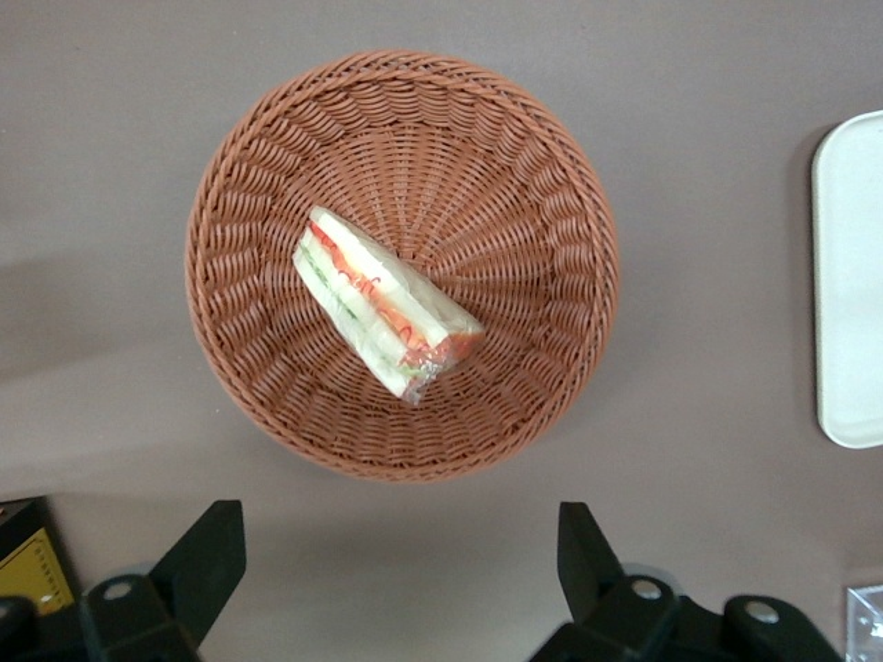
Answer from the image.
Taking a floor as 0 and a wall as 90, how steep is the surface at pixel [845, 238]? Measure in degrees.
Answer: 0°
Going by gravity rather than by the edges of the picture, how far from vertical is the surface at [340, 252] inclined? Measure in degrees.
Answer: 47°
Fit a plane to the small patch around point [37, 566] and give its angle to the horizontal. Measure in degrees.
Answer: 87°
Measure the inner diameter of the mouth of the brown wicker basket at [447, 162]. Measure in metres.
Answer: 0.272 meters
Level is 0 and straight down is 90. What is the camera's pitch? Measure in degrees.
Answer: 76°
